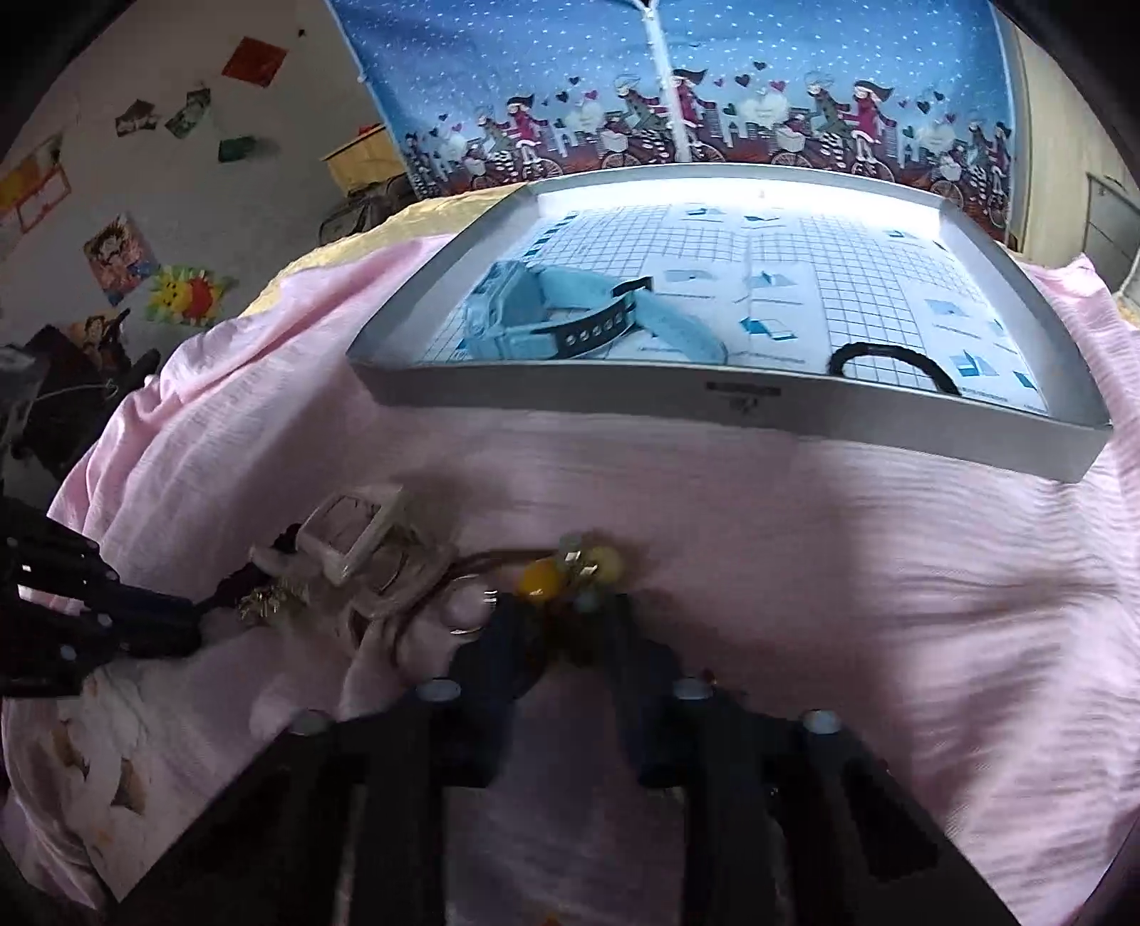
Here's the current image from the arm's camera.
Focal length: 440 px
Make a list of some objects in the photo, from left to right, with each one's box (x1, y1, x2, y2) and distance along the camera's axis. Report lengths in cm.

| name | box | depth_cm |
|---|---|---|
| light blue watch | [463, 261, 727, 365] | 17.3 |
| black hair tie | [827, 342, 961, 397] | 14.5 |

